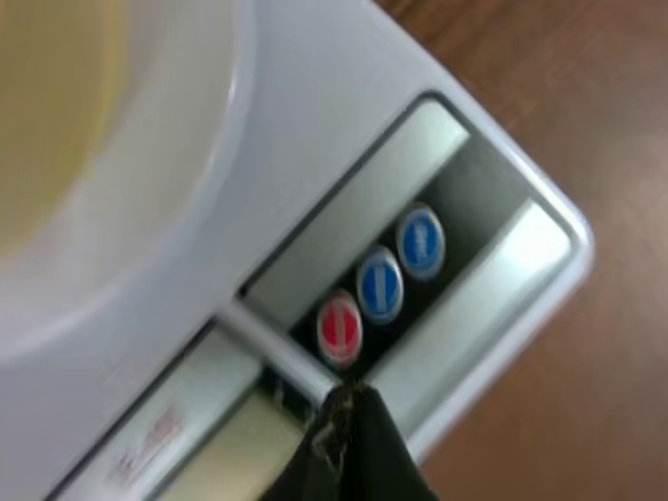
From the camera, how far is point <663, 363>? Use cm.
12.4 cm, roughly.
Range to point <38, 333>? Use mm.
Depth: 96 mm.
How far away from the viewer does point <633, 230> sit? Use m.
Depth: 0.124 m.
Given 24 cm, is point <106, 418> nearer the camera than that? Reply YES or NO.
YES
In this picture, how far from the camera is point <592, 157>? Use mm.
Approximately 125 mm.
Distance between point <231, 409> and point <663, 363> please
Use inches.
Looks like 4.8 in.
